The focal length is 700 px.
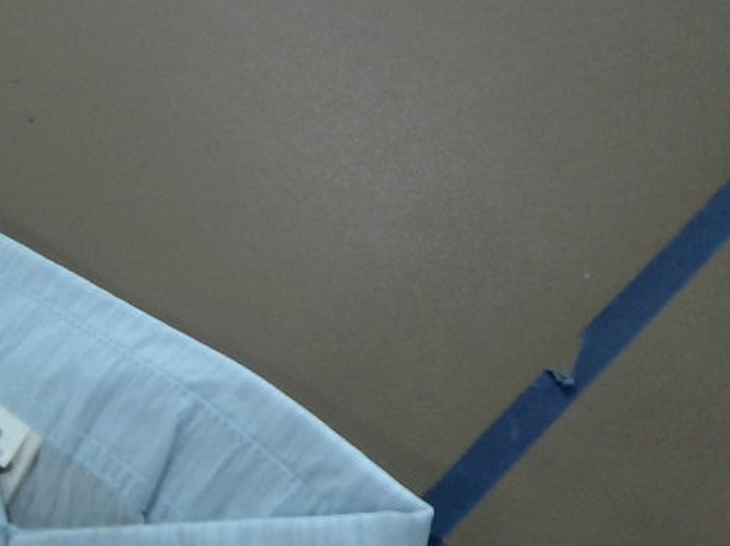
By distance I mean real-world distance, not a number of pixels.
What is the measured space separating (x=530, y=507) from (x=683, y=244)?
7.6 centimetres

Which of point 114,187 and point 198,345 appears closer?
point 198,345

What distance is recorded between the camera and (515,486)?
16.3 cm

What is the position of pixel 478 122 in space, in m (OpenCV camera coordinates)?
(0.033, -0.044, 0.204)

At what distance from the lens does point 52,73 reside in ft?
0.812

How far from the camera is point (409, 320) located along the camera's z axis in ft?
0.603

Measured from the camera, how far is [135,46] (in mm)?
245

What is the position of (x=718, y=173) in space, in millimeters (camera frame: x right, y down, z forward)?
(92, -26, 182)

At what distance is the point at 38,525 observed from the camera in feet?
0.603

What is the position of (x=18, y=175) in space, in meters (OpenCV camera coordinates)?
(-0.114, -0.032, 0.232)

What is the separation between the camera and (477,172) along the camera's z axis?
0.647 ft

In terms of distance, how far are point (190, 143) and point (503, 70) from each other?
10.0cm

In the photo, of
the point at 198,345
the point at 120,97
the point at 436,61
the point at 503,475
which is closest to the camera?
the point at 503,475

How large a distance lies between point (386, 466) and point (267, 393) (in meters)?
0.035

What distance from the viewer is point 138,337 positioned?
0.647 ft

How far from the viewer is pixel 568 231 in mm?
184

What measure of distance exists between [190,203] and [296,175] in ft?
0.111

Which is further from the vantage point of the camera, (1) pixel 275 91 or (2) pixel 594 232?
(1) pixel 275 91

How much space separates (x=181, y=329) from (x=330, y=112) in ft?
0.260

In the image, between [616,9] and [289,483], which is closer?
[289,483]

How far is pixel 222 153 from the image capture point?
218 mm

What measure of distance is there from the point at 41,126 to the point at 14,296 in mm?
64

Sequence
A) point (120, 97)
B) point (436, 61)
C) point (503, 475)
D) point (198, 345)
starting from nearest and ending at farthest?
point (503, 475)
point (198, 345)
point (436, 61)
point (120, 97)
